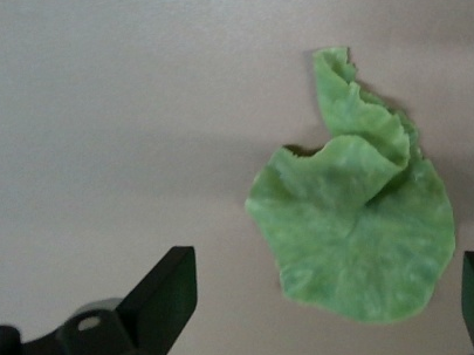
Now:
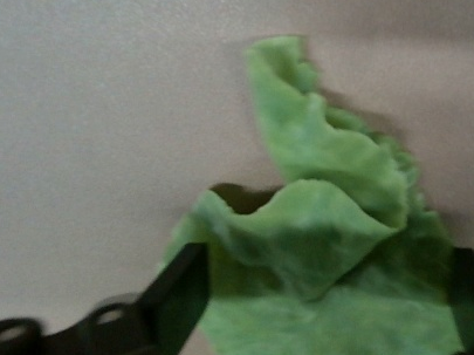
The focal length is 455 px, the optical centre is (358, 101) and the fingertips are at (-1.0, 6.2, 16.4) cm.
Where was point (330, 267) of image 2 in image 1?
[360, 194]
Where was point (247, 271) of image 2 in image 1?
[305, 200]
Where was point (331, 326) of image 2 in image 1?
[360, 235]
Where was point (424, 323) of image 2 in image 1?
[424, 238]
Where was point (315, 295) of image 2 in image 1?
[350, 215]
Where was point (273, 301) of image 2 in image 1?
[322, 222]
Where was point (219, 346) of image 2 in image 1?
[281, 260]
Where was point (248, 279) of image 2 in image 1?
[306, 206]
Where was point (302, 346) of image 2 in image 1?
[341, 255]
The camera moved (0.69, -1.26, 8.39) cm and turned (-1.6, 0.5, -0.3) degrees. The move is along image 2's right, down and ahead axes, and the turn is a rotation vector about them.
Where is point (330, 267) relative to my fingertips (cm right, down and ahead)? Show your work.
Match in image 1: (360, 194)
Lens distortion: small
Without the rotation = (360, 194) rotated by (1.6, -0.5, 0.3) degrees = (356, 181)
Parallax in y = 181 − 267 = -86 px
Pixels from centre = 181 − 101 = 80 px
Depth = (focal length × move down − pixels from centre × move ahead) / parallax = (455 × (-1.26) − 80 × 8.39) / (-86) = (-573.3 − 671.2) / (-86) = -1244.5 / (-86) = 14.5 cm
Right of the camera = (x − centre x) × depth / focal length = (330 − 358) × 14.5 / 455 = -0.9 cm
Down from the camera = (y − centre y) × depth / focal length = (267 − 101) × 14.5 / 455 = 5.3 cm
From the fingertips = (right, down, depth) − fingertips = (-0.9, 5.3, 14.5) − (-1.0, 6.2, 16.4) = (0.1, -0.9, -1.9) cm
If I closed now, would that point be between the fingertips? maybe
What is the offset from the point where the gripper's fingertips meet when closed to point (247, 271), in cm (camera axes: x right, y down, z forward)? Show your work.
Match in image 1: (305, 200)
Lens distortion: small
Without the rotation = (305, 200) rotated by (1.6, -0.5, 0.3) degrees = (301, 187)
Parallax in y = 187 − 271 = -84 px
Pixels from centre = 187 − 101 = 86 px
Depth = (focal length × move down − pixels from centre × move ahead) / parallax = (455 × (-1.26) − 86 × 8.39) / (-84) = (-573.3 − 721.54) / (-84) = -1294.84 / (-84) = 15.4 cm
Right of the camera = (x − centre x) × depth / focal length = (247 − 358) × 15.4 / 455 = -3.8 cm
Down from the camera = (y − centre y) × depth / focal length = (271 − 101) × 15.4 / 455 = 5.8 cm
From the fingertips = (right, down, depth) − fingertips = (-3.8, 5.8, 15.4) − (-1.0, 6.2, 16.4) = (-2.8, -0.4, -1.0) cm
If I closed now, would that point be between the fingertips? maybe
